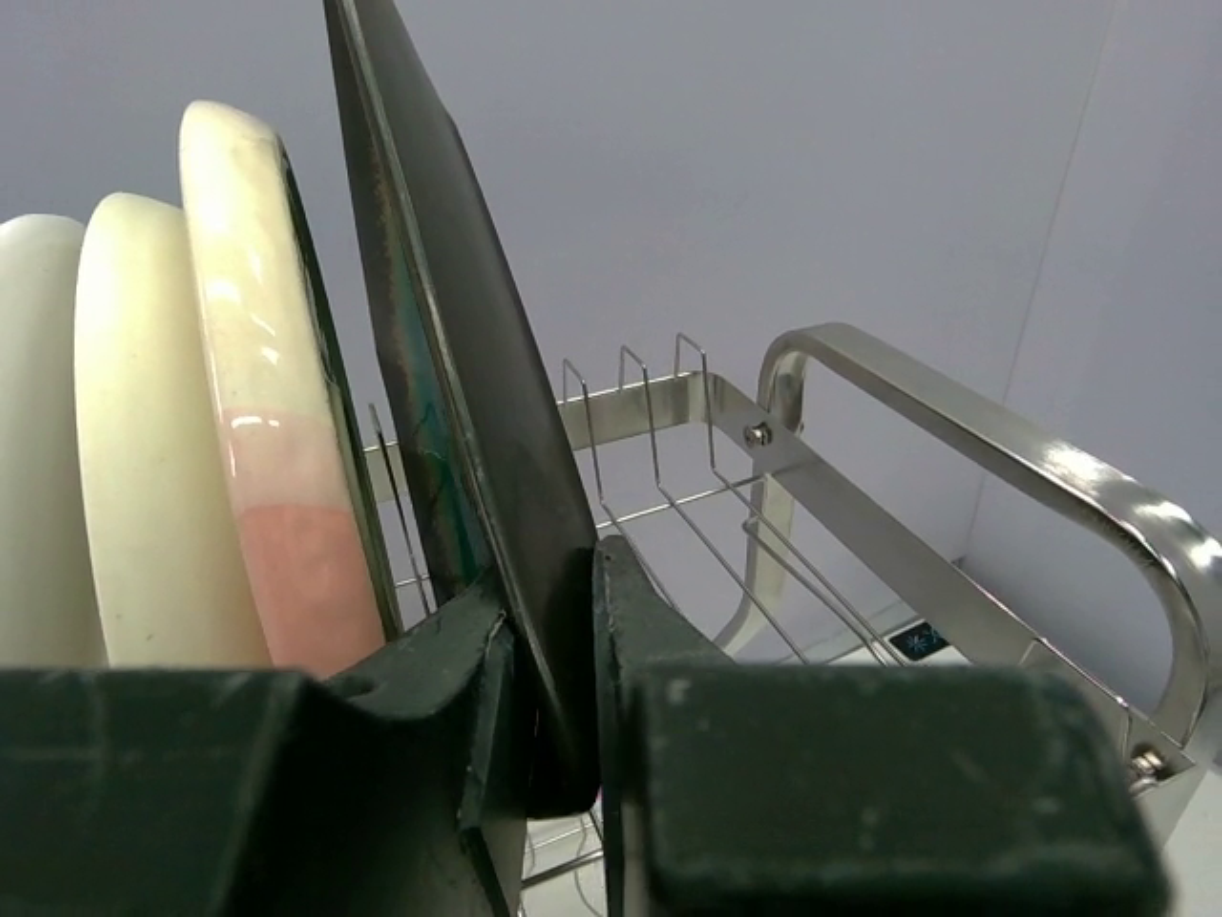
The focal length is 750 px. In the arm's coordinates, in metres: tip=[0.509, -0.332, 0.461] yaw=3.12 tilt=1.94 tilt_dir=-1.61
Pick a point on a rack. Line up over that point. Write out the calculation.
Rack: at (1180, 730)
Spot straight below the gripper: (569, 549)
Error right in the image ≈ 0.146 m
Error up in the image ≈ 0.007 m, after correcting for the viewing angle (in raw pixels, the point is below the landing spot)
Image right, in the arm's axes = (cos(yaw), sin(yaw)) = (cos(3.12), sin(3.12)) = (-1.000, 0.022)
Image up, in the arm's axes = (-sin(yaw), cos(yaw)) = (-0.022, -1.000)
Move = error right · image right + error up · image up = 0.146 · (-1.000, 0.022) + 0.007 · (-0.022, -1.000) = (-0.146, -0.004) m
Goal = tip + move = (0.509, -0.332) + (-0.146, -0.004) = (0.363, -0.336) m
Distance to move = √((-0.146)² + (-0.004)²) = 0.146 m
Lined up before moving (within 0.02 m)? 0.146 ≥ 0.02, so no
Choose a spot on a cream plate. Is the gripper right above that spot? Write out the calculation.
Cream plate: at (287, 428)
Spot straight below the gripper: (569, 549)
Error right in the image ≈ -0.037 m
Error up in the image ≈ -0.024 m, after correcting for the viewing angle (in raw pixels, the point is above the landing spot)
Image right, in the arm's axes = (cos(yaw), sin(yaw)) = (cos(3.12), sin(3.12)) = (-1.000, 0.022)
Image up, in the arm's axes = (-sin(yaw), cos(yaw)) = (-0.022, -1.000)
Move = error right · image right + error up · image up = -0.037 · (-1.000, 0.022) + (-0.024) · (-0.022, -1.000) = (0.038, 0.023) m
Goal = tip + move = (0.509, -0.332) + (0.038, 0.023) = (0.547, -0.309) m
Distance to move = √(0.038² + 0.023²) = 0.044 m
Lined up (within 0.02 m)? 0.044 ≥ 0.02, so no
